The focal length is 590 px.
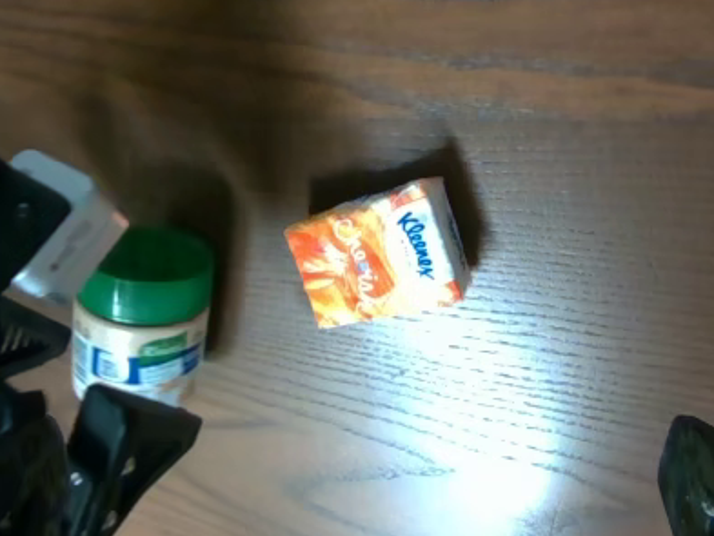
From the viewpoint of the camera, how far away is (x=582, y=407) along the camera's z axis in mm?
272

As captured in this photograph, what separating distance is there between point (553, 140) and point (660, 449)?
0.147 m

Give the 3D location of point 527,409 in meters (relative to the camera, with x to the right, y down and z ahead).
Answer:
(0.082, 0.068, 0.283)

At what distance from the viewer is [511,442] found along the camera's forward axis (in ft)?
0.959

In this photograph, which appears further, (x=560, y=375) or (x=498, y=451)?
(x=498, y=451)

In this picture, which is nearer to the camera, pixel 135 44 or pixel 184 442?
pixel 184 442

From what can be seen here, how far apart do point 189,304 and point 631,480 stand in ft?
0.745

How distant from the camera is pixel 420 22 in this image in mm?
243

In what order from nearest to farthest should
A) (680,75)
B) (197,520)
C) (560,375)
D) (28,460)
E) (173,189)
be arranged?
(28,460), (680,75), (560,375), (173,189), (197,520)

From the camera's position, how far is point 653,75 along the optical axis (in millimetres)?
218

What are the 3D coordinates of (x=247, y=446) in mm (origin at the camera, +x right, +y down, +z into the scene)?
(-66, 108, 361)

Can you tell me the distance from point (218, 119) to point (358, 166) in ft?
0.254

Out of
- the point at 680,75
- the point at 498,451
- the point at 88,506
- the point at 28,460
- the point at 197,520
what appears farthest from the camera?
the point at 197,520

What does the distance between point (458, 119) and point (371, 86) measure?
42 mm

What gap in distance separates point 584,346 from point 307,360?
0.465ft

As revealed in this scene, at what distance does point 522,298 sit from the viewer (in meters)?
0.266

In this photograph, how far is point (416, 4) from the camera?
24.1cm

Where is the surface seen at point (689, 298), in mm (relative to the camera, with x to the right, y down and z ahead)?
(135, 12, 239)

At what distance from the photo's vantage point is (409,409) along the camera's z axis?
30.8cm

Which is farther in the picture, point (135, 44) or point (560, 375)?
point (135, 44)

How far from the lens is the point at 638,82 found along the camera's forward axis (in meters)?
0.221

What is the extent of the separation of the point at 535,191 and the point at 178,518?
0.327 m

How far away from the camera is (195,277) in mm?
294
